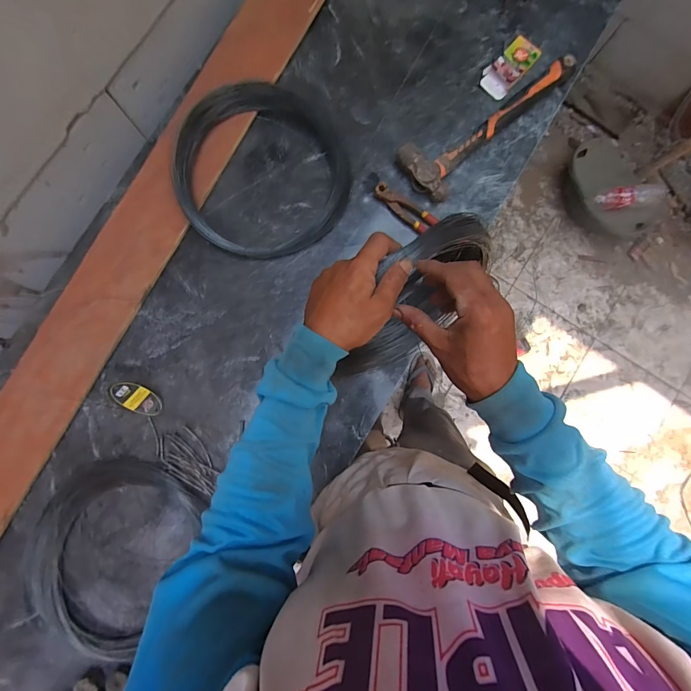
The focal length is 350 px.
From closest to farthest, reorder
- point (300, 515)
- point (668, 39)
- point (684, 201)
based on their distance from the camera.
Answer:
point (300, 515)
point (668, 39)
point (684, 201)

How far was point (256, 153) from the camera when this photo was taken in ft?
2.085

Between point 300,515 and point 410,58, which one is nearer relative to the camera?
point 300,515

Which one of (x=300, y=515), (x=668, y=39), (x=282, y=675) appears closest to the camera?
(x=282, y=675)

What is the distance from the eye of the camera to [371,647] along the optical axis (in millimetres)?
217

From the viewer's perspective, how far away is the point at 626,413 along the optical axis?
1.370 m

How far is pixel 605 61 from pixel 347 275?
178.3cm

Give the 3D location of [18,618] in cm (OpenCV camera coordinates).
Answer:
(-52.7, 44.1, 56.4)

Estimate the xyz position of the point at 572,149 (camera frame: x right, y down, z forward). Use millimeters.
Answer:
(890, -768, 1372)

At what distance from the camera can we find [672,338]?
138.5 centimetres

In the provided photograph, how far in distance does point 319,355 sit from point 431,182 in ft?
1.442

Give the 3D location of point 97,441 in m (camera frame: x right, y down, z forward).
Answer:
(-0.419, 0.162, 0.592)

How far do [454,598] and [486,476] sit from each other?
361 mm

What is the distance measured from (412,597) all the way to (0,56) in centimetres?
81.5

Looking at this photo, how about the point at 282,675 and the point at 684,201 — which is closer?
the point at 282,675

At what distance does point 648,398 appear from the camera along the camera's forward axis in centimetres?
139.2

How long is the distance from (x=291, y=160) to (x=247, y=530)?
1.954 ft

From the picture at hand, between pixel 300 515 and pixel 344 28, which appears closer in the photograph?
pixel 300 515

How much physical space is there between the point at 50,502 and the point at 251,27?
2.910 ft

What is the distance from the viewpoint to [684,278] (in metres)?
1.379

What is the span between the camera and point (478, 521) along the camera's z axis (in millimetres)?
346

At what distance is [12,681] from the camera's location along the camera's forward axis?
1.797 ft

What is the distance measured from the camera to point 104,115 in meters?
0.654
